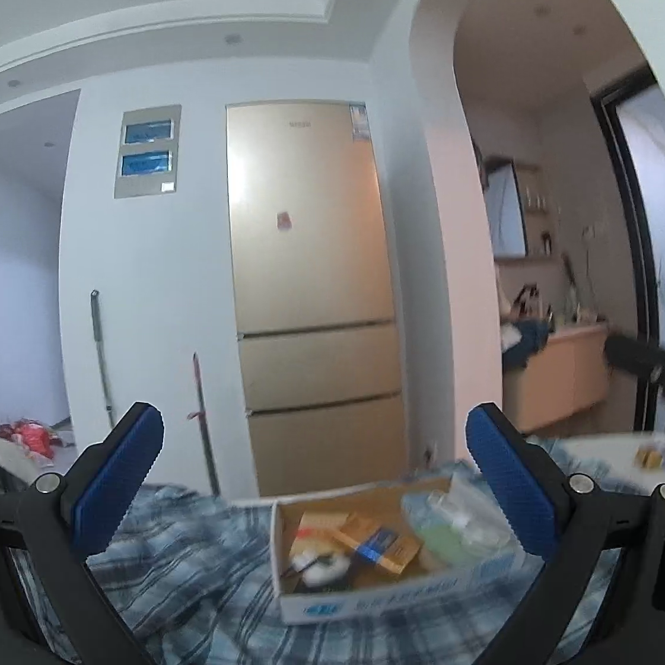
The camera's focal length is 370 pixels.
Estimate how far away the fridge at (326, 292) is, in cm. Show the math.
True size ≈ 51.3 cm
Opposite edges: (235, 302), (391, 285)
Size in pixels = √((391 − 235)² + (302 − 285)²) = 157 px
Distance = focal length × true size / size in pixels = 370 × 51.3 / 157 = 120.9 cm
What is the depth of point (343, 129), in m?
1.218
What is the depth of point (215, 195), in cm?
163.8
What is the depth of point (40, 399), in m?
2.569
